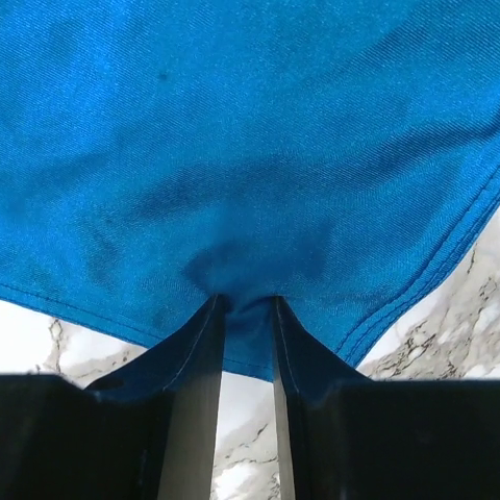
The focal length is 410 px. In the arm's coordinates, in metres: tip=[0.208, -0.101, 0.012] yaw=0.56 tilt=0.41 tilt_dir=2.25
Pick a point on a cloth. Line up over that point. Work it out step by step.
Cloth: at (142, 158)
Where the gripper would land: (249, 305)
Gap right in the image: about -0.031 m
Gap up in the image: about 0.054 m
Image right, in the arm's axes = (cos(yaw), sin(yaw)) = (cos(0.56), sin(0.56)) = (0.847, 0.531)
Image up, in the arm's axes = (-sin(yaw), cos(yaw)) = (-0.531, 0.847)
Move = gap right * image right + gap up * image up = -0.031 * (0.847, 0.531) + 0.054 * (-0.531, 0.847) = (-0.055, 0.029) m
New position = tip + move = (0.208, -0.101) + (-0.055, 0.029) = (0.153, -0.072) m
Distance to move = sqrt((-0.055)^2 + 0.029^2) = 0.062 m
Lined up before moving (within 0.02 m)? 0.062 >= 0.02, so no
